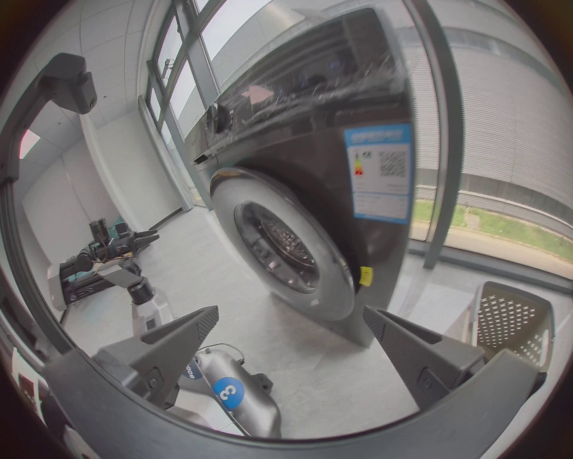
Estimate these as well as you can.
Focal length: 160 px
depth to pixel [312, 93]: 124 millimeters
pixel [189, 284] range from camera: 1114 millimeters
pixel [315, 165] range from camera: 186 millimeters
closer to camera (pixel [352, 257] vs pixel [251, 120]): pixel [251, 120]
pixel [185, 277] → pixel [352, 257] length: 1457 millimeters
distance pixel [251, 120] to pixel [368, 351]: 774 millimeters
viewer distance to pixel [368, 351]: 461 millimeters
